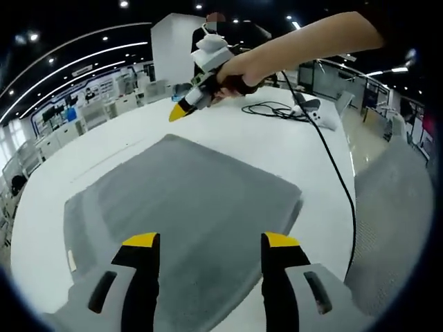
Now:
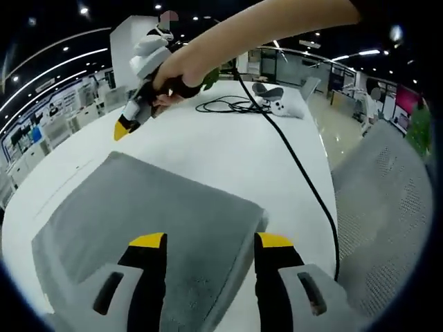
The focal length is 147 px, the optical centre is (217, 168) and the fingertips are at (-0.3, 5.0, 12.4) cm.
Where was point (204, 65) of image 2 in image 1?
[264, 69]
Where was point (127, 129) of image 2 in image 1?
[185, 112]
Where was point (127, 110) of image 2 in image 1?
[190, 95]
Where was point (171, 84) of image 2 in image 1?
[231, 80]
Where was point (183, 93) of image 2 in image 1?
[240, 89]
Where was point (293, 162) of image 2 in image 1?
[328, 160]
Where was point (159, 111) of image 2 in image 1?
[214, 102]
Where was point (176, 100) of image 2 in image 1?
[234, 95]
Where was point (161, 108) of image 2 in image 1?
[216, 100]
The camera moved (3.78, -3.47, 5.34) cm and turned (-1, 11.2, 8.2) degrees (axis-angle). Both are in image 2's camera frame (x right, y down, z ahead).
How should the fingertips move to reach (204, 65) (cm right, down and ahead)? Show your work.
In image 1: (264, 69)
Lens distortion: too large to triangulate
Depth ≈ 15.2 cm
Right of the camera ≈ -1.6 cm
Down from the camera ≈ -13.0 cm
From the fingertips = (right, down, depth) − fingertips = (-1.6, -13.0, 15.2) − (-0.3, 5.0, 12.4) = (-1.3, -18.0, 2.8) cm
Between the fingers? no
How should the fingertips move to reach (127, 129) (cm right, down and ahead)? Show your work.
In image 1: (185, 112)
Lens distortion: too large to triangulate
Depth ≈ 22.2 cm
Right of the camera ≈ -16.0 cm
Down from the camera ≈ -6.9 cm
From the fingertips = (right, down, depth) − fingertips = (-16.0, -6.9, 22.2) − (-0.3, 5.0, 12.4) = (-15.7, -11.9, 9.8) cm
Between the fingers? no
